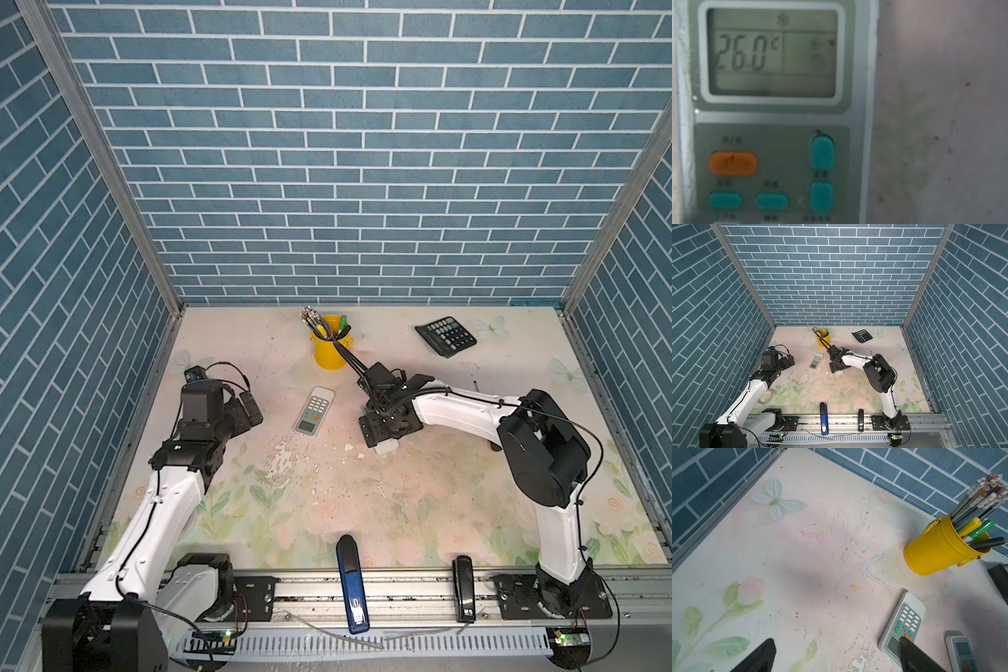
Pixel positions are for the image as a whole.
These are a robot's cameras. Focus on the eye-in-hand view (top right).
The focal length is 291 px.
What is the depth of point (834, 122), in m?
0.08
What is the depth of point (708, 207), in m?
0.09
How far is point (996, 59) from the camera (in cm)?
9.4
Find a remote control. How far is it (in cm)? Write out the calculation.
Position in the image: (773, 132)
Endpoints: (679, 147), (870, 147)
Apparent size = 870 - 679 = 191 px
Real size: about 5.5 cm
Depth = focal length * real size / apparent size = 291 * 5.5 / 191 = 8.4 cm
